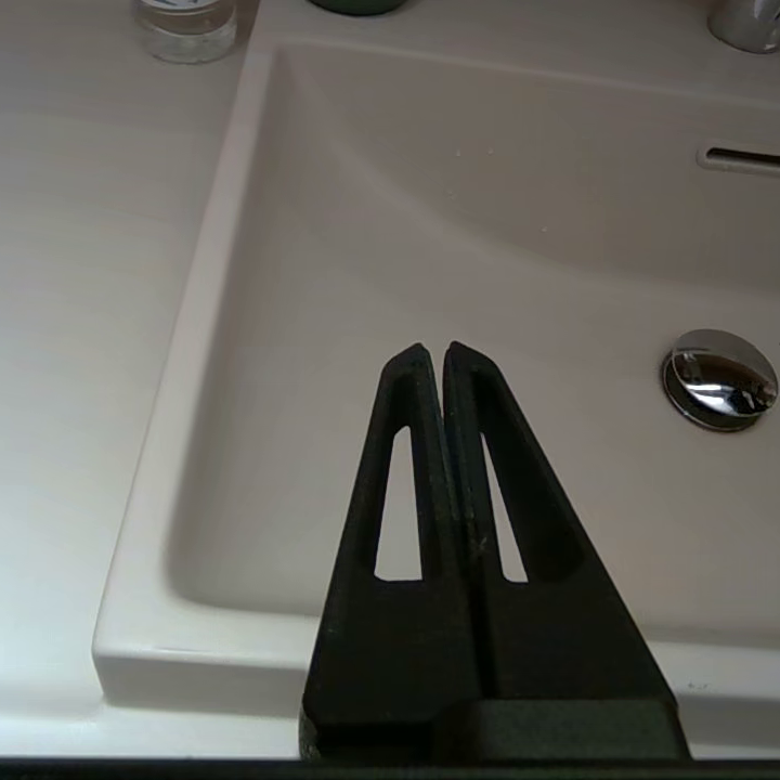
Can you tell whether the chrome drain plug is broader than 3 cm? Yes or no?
Yes.
